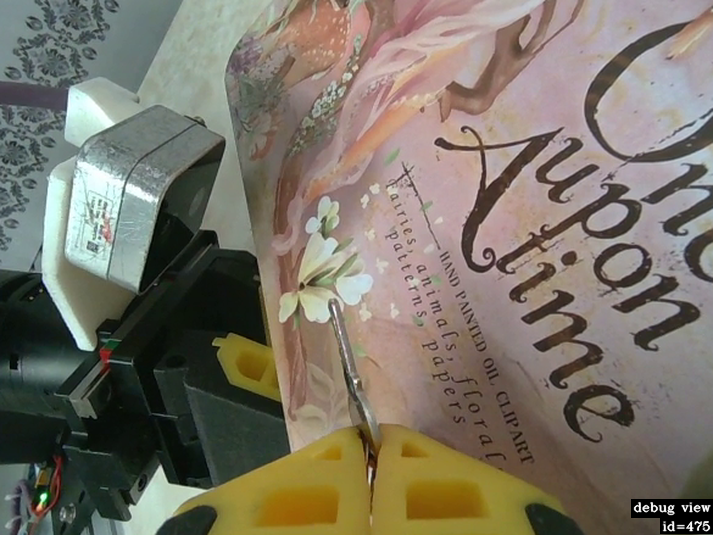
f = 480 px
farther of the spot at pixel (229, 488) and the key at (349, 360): The key at (349, 360).
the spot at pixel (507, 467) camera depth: 83mm.
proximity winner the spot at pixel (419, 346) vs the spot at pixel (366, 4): The spot at pixel (419, 346).
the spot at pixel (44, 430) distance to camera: 388mm.
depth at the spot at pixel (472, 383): 92mm.
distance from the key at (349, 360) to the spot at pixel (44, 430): 389mm.
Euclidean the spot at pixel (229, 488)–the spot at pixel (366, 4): 134mm.
